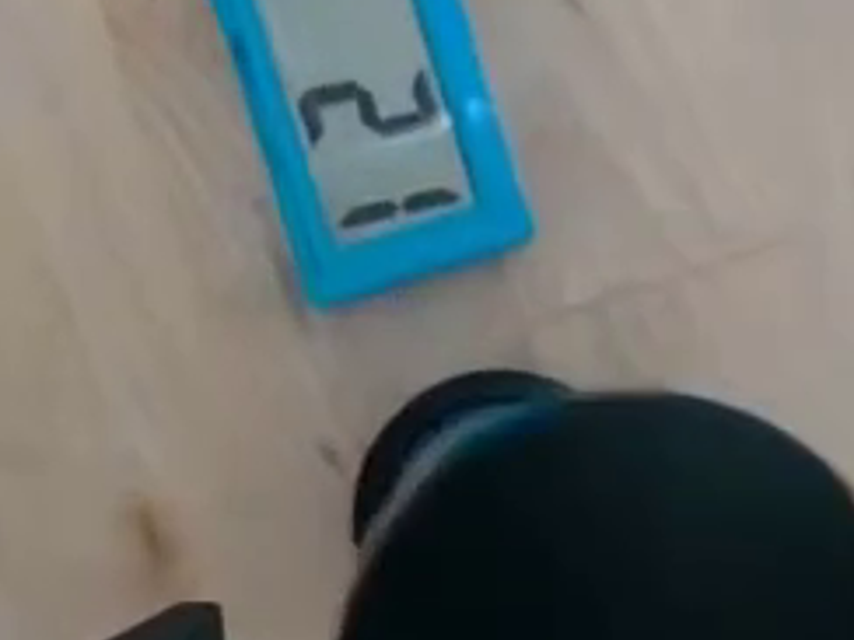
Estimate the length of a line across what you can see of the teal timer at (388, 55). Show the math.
Actual span ≈ 3.4 cm
Edges: (245, 100), (469, 30)
Apparent span = √((469 − 245)² + (100 − 30)²) = 235 px
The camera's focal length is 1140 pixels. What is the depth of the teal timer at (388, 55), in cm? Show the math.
Distance from the camera = focal length × actual span ÷ apparent span = 1140 × 3.4 ÷ 235 = 16.5 cm
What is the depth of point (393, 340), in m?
0.18
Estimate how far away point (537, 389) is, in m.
0.18
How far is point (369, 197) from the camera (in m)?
0.17
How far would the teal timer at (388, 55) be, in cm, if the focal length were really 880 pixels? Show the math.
Distance from the camera = focal length × actual span ÷ apparent span = 880 × 3.4 ÷ 235 = 12.7 cm
